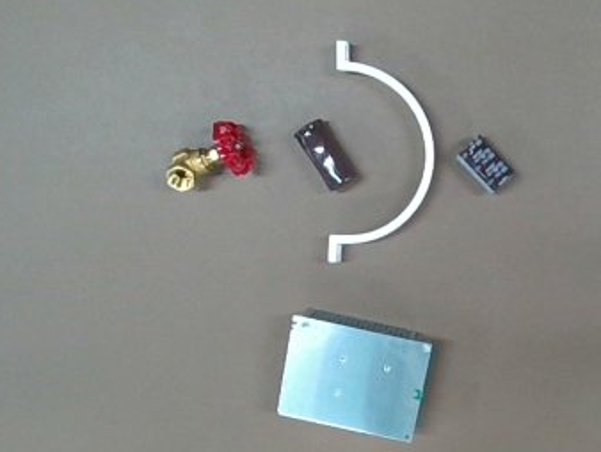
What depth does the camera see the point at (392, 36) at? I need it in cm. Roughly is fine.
63 cm

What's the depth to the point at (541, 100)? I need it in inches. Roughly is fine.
24 in

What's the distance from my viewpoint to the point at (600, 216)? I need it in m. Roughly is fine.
0.60 m

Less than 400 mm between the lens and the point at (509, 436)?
no

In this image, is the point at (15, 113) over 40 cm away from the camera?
yes

